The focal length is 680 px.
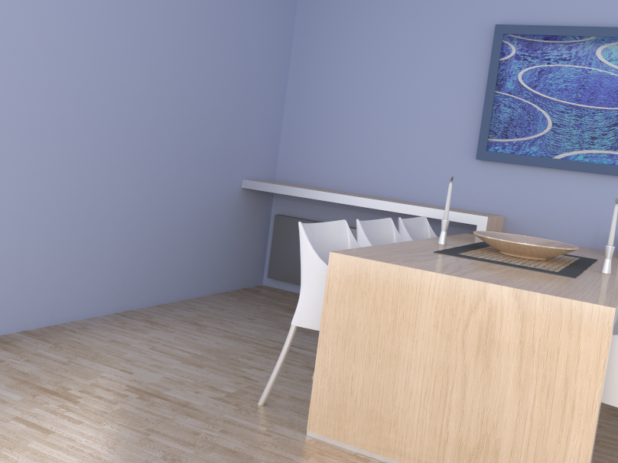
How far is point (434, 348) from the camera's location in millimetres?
2366

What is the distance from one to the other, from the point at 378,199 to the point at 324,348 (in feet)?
6.88

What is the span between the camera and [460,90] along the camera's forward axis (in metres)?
4.65

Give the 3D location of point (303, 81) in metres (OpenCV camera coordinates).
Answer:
(-0.04, -1.17, 5.24)

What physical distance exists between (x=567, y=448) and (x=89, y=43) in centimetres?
294

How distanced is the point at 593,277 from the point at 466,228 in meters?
1.91

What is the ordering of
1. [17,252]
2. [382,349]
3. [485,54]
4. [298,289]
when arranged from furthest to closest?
[298,289]
[485,54]
[17,252]
[382,349]

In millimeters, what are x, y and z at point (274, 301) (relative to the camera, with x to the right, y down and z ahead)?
(-245, 505, 4925)

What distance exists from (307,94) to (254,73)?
514 millimetres

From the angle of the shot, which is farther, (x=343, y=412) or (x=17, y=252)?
(x=17, y=252)

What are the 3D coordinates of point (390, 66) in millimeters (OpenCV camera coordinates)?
(592, -1197, 4887)

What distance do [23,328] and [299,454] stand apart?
5.87 feet

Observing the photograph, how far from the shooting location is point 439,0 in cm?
470

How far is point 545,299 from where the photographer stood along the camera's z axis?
7.16 feet

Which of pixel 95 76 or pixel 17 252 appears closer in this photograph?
pixel 17 252

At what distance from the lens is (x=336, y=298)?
2.55 meters

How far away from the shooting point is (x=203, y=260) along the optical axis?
186 inches

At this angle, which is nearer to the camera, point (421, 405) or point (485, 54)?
point (421, 405)

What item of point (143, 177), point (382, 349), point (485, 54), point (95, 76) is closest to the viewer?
point (382, 349)

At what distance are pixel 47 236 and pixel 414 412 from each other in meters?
2.15

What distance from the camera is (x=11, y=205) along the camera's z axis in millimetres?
3313

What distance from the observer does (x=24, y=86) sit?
326cm

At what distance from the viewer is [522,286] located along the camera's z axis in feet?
7.47
